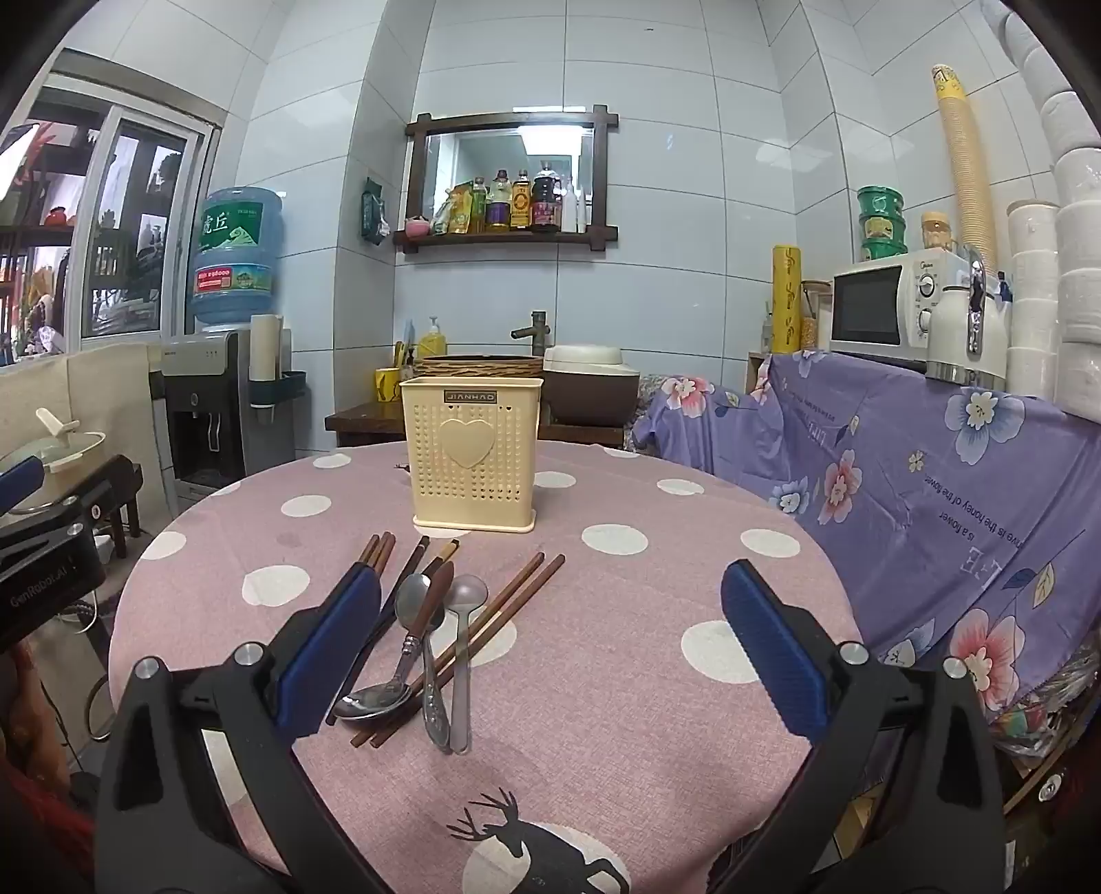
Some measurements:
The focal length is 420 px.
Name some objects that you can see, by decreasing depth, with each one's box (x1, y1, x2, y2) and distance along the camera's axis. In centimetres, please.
- yellow soap bottle: [416, 316, 447, 359], 137.0 cm
- yellow cup: [374, 368, 401, 403], 129.2 cm
- white paper roll: [249, 314, 282, 382], 84.5 cm
- green plastic container: [862, 239, 908, 261], 77.9 cm
- beige plastic basket: [401, 377, 542, 532], 41.5 cm
- metal spoon: [445, 574, 489, 754], 31.1 cm
- metal spoon: [333, 574, 444, 721], 18.4 cm

